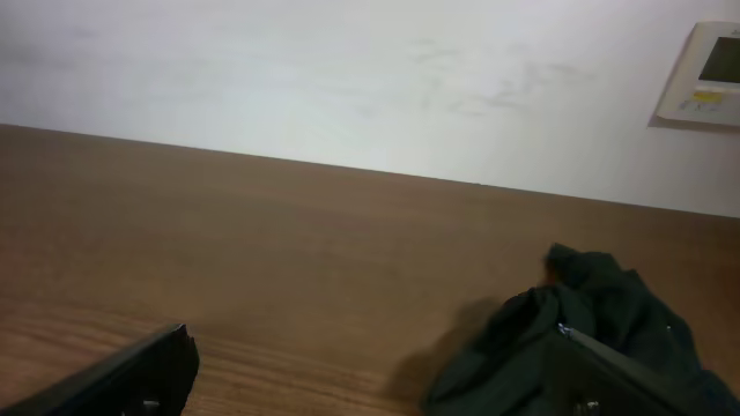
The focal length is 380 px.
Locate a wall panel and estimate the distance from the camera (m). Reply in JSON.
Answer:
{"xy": [705, 71], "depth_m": 0.500}

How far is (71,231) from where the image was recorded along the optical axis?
41.5 centimetres

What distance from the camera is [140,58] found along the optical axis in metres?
0.596

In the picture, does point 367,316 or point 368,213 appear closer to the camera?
point 367,316

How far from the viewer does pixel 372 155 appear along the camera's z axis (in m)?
0.623

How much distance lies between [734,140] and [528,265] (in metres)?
0.404

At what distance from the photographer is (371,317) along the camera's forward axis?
1.110ft

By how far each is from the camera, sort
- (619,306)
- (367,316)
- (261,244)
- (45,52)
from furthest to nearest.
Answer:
(45,52) → (261,244) → (367,316) → (619,306)

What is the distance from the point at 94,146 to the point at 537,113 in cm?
72.0

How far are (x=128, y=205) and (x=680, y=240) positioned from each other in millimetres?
738

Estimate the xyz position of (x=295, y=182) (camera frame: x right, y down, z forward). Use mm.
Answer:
(-108, -38, 569)

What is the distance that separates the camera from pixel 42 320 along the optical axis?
12.04 inches

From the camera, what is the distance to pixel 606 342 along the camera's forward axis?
26.7 cm

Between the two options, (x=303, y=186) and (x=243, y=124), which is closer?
(x=303, y=186)

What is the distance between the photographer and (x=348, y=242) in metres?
0.440

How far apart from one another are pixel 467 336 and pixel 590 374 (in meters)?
0.266

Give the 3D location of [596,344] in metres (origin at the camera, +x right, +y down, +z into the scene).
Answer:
(0.049, 0.029, 0.079)

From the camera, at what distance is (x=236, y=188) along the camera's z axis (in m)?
0.535
